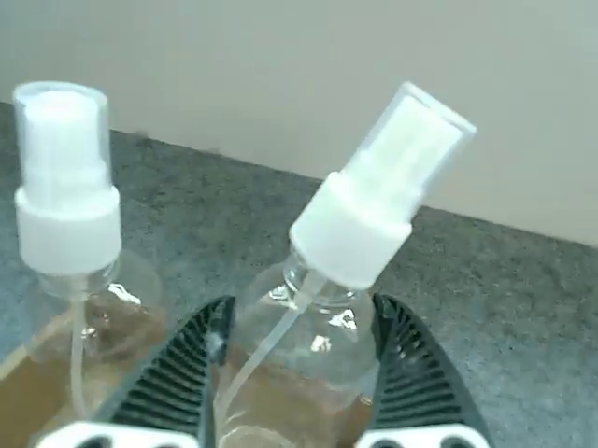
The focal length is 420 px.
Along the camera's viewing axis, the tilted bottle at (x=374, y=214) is 3 inches out.
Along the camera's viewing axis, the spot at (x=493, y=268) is 11 inches out.
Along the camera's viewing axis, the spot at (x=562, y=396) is 8 inches out.
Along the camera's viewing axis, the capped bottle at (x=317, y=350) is 4 inches out.
